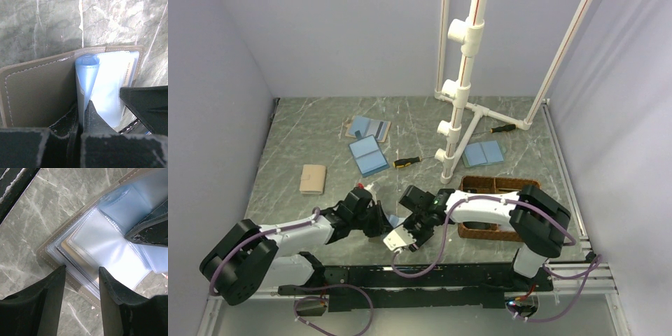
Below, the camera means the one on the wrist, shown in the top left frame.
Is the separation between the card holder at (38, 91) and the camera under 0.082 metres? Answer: No.
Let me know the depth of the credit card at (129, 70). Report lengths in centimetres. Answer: 17.7 centimetres.
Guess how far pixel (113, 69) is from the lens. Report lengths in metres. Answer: 0.157 metres.
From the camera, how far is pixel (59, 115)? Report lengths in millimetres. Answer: 143 millimetres.
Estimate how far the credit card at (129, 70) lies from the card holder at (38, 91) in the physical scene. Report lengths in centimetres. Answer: 10.9 centimetres.
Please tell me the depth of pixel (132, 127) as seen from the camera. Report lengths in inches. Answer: 10.5 inches.
